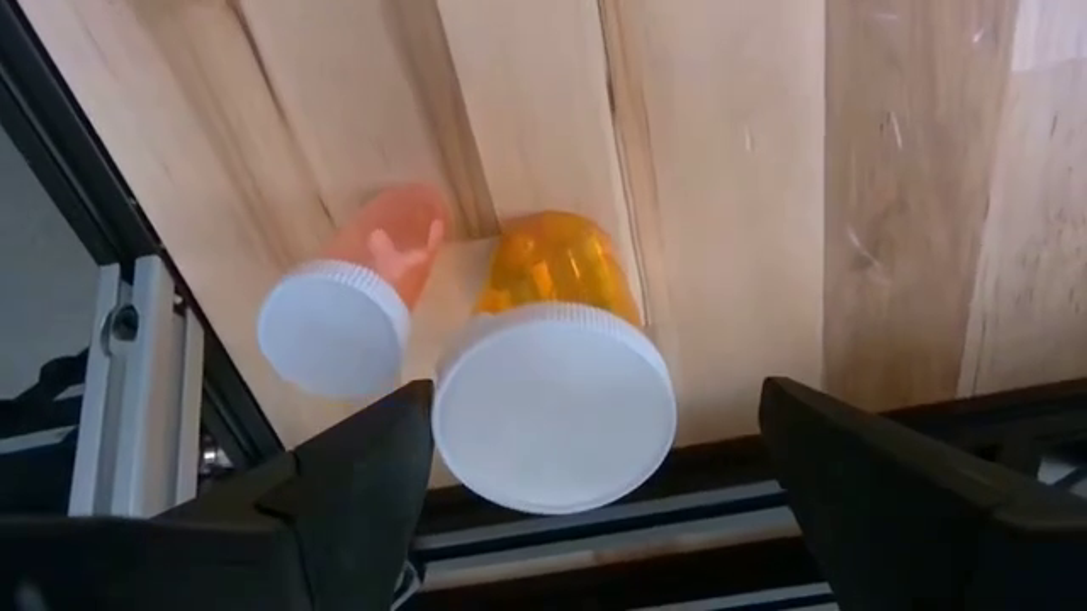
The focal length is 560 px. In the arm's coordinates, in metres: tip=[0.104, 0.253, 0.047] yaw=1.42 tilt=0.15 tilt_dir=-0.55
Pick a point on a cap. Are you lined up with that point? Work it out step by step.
Cap: pixel (552, 416)
Where the gripper would land: (608, 400)
Error right in the picture ≈ -0.010 m
Error up in the picture ≈ 0.007 m (measured parallel to the ground, though from here the point appears below the landing spot)
Picture right, in the arm's axes = (cos(yaw), sin(yaw)) = (cos(1.42), sin(1.42)) = (0.150, 0.989)
Picture up, in the arm's axes = (-sin(yaw), cos(yaw)) = (-0.989, 0.150)
Move = error right * picture right + error up * picture up = -0.010 * (0.150, 0.989) + 0.007 * (-0.989, 0.150) = (-0.008, -0.009) m
Target = tip + move = (0.104, 0.253) + (-0.008, -0.009) = (0.096, 0.244) m
Distance to move = sqrt((-0.008)^2 + (-0.009)^2) = 0.012 m
Lined up (within 0.02 m)? 0.012 < 0.02, so yes
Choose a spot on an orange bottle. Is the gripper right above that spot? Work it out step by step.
Orange bottle: pixel (333, 325)
Where the gripper would land: (608, 400)
Error right in the picture ≈ -0.048 m
Error up in the picture ≈ 0.019 m
Picture right, in the arm's axes = (cos(yaw), sin(yaw)) = (cos(1.42), sin(1.42)) = (0.150, 0.989)
Picture up, in the arm's axes = (-sin(yaw), cos(yaw)) = (-0.989, 0.150)
Move = error right * picture right + error up * picture up = -0.048 * (0.150, 0.989) + 0.019 * (-0.989, 0.150) = (-0.026, -0.045) m
Target = tip + move = (0.104, 0.253) + (-0.026, -0.045) = (0.078, 0.208) m
Distance to move = sqrt((-0.026)^2 + (-0.045)^2) = 0.052 m
Lined up (within 0.02 m)? 0.052 >= 0.02, so no
